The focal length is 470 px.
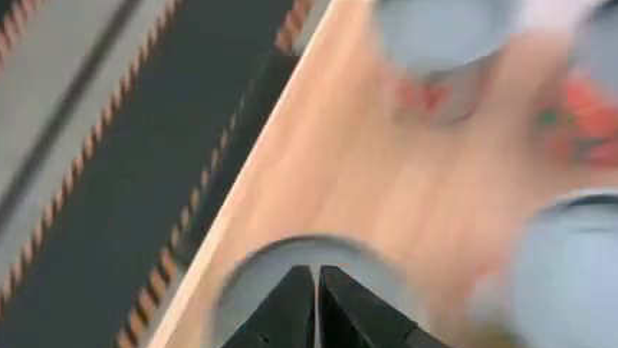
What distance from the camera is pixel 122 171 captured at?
1.406 meters

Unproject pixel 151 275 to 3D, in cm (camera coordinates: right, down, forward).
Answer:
(-44.7, 28.7, 127.4)

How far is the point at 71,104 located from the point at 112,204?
43.0 cm

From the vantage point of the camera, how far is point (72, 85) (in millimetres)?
1568

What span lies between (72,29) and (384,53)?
69.20 inches

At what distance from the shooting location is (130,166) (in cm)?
140.9

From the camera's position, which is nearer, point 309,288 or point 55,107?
point 309,288

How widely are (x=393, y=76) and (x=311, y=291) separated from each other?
0.546 ft

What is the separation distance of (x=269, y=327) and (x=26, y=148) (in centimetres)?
172.0

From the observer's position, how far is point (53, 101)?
5.099 feet

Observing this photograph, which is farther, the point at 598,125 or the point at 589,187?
the point at 589,187

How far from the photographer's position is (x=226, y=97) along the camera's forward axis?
4.731 ft

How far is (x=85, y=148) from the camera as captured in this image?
146.4 centimetres

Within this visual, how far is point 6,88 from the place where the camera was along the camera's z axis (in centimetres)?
160.7

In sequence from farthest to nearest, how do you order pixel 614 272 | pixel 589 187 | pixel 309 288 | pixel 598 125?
pixel 589 187
pixel 598 125
pixel 614 272
pixel 309 288

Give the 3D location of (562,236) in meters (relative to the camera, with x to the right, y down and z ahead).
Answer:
(0.083, 0.021, 0.159)

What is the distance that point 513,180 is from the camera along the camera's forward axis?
24.7 cm
